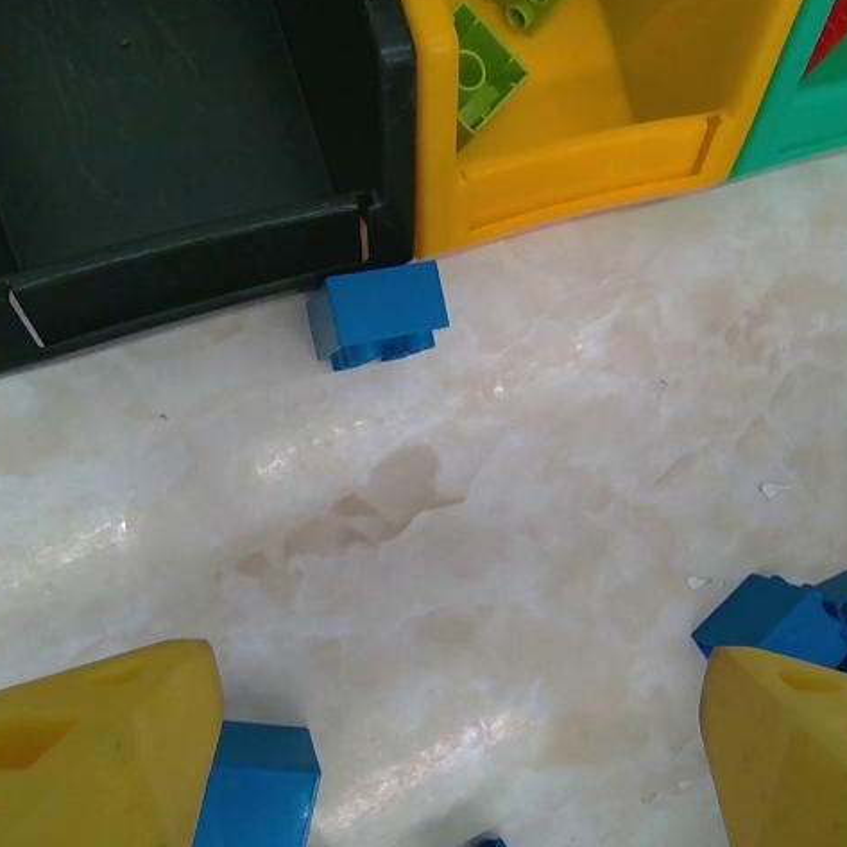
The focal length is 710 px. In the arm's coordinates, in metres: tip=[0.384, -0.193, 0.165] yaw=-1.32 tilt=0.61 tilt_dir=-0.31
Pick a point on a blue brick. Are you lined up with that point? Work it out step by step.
Blue brick: pixel (256, 785)
Going straight down, the gripper lands at: (304, 546)
Offset right in the image ≈ -0.016 m
Offset up in the image ≈ -0.064 m
Image right, in the arm's axes = (cos(yaw), sin(yaw)) = (cos(-1.32), sin(-1.32)) = (0.248, -0.969)
Image up, in the arm's axes = (-sin(yaw), cos(yaw)) = (0.969, 0.248)
Move = offset right × image right + offset up × image up = -0.016 × (0.248, -0.969) + (-0.064) × (0.969, 0.248) = (-0.066, 0.000) m
Target = tip + move = (0.384, -0.193) + (-0.066, 0.000) = (0.318, -0.193) m
Length of the move = √((-0.066)² + 0.000²) = 0.066 m
Lined up (within 0.02 m)? 0.066 ≥ 0.02, so no
